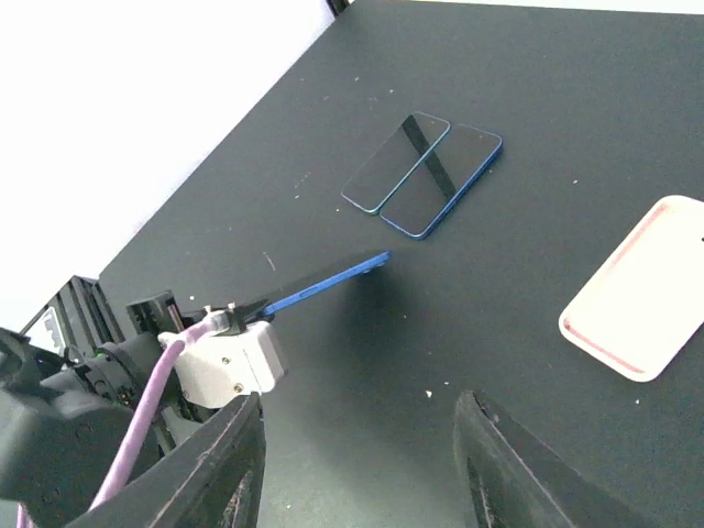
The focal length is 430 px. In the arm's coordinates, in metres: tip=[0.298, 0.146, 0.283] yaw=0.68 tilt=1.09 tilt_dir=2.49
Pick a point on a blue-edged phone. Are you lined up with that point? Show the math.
Blue-edged phone: pixel (360, 263)
Where the gripper would land if it went straight down: (524, 507)
Gap right in the image ~ -0.126 m
Gap up in the image ~ 0.246 m
Image right, in the arm's axes = (cos(yaw), sin(yaw)) = (cos(0.68), sin(0.68)) = (0.778, 0.629)
Image up, in the arm's axes = (-sin(yaw), cos(yaw)) = (-0.629, 0.778)
Move = gap right * image right + gap up * image up = -0.126 * (0.778, 0.629) + 0.246 * (-0.629, 0.778) = (-0.253, 0.112) m
Target = tip + move = (0.298, 0.146) + (-0.253, 0.112) = (0.045, 0.258) m
Length of the move = sqrt((-0.253)**2 + 0.112**2) = 0.277 m
Lined up (within 0.02 m)? 0.277 >= 0.02, so no
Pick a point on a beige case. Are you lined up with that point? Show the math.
Beige case: pixel (636, 312)
Where the gripper would land if it went straight down: (524, 507)
Gap right in the image ~ 0.110 m
Gap up in the image ~ 0.127 m
Image right, in the arm's axes = (cos(yaw), sin(yaw)) = (cos(0.68), sin(0.68)) = (0.778, 0.629)
Image up, in the arm's axes = (-sin(yaw), cos(yaw)) = (-0.629, 0.778)
Move = gap right * image right + gap up * image up = 0.110 * (0.778, 0.629) + 0.127 * (-0.629, 0.778) = (0.006, 0.168) m
Target = tip + move = (0.298, 0.146) + (0.006, 0.168) = (0.304, 0.314) m
Length of the move = sqrt(0.006**2 + 0.168**2) = 0.168 m
Lined up (within 0.02 m)? 0.168 >= 0.02, so no
